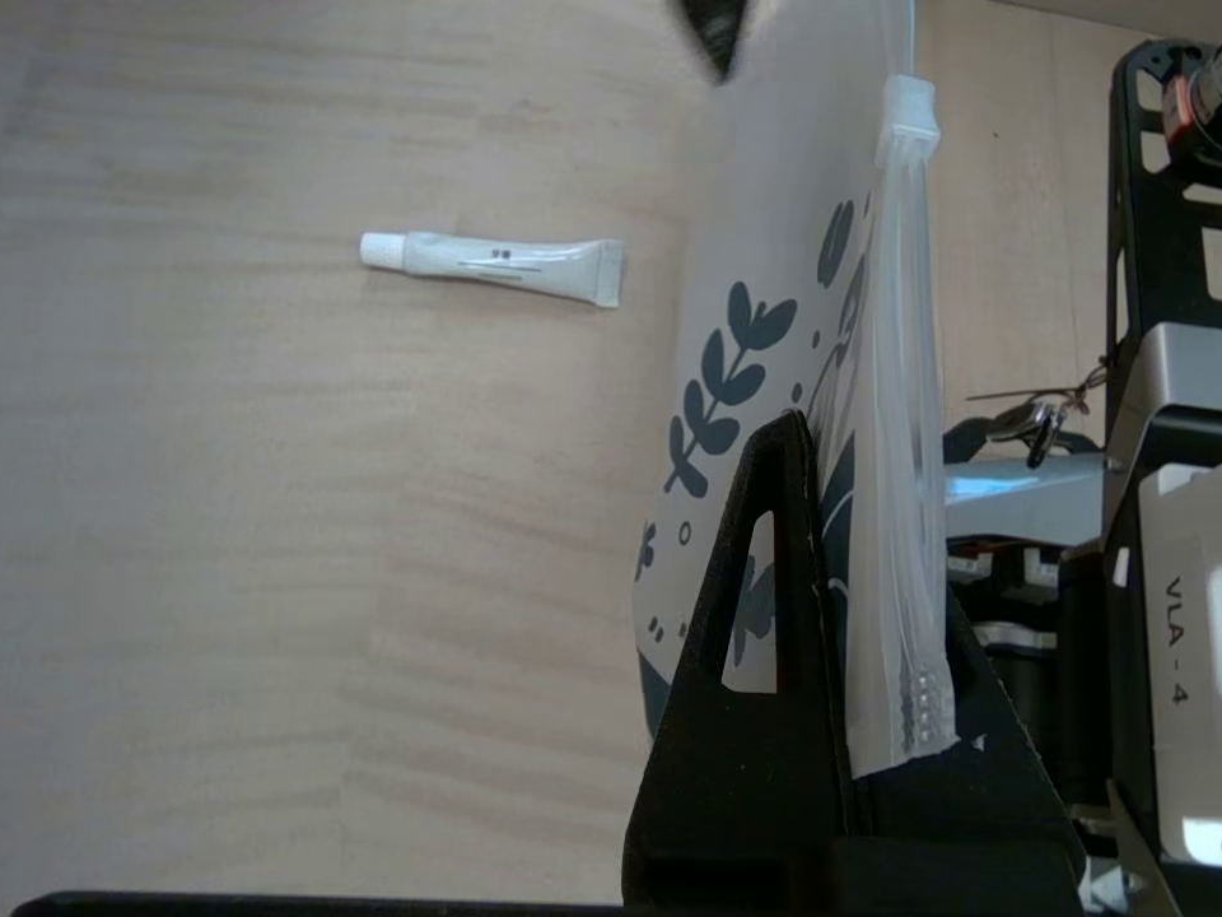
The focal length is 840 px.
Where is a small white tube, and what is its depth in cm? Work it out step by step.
Location: (494, 260)
Opposite edges: (360, 252), (621, 275)
Size in the image = √((621 - 360)² + (275 - 252)²) = 262 px
True size ≈ 7.6 cm
Depth = focal length × true size / size in the image = 840 × 7.6 / 262 = 24.4 cm
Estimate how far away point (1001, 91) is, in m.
1.292
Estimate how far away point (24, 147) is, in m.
0.243
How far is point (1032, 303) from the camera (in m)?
1.171
